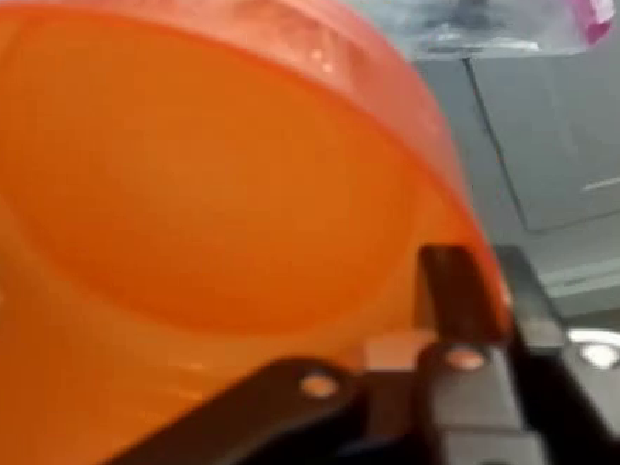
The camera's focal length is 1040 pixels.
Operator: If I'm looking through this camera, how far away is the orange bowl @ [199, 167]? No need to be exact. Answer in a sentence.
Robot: The range from the camera to the orange bowl @ [199, 167] is 18 centimetres.
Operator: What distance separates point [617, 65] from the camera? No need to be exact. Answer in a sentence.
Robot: Looking through the camera, point [617, 65] is about 142 centimetres away.
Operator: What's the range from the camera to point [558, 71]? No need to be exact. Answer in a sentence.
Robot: Point [558, 71] has a depth from the camera of 144 centimetres.
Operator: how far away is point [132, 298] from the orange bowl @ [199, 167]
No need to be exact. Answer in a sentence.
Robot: The straight-line distance between the orange bowl @ [199, 167] and point [132, 298] is 3 centimetres.
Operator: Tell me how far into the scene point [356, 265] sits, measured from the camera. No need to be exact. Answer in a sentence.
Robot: From where the picture was taken, point [356, 265] is about 19 centimetres away.
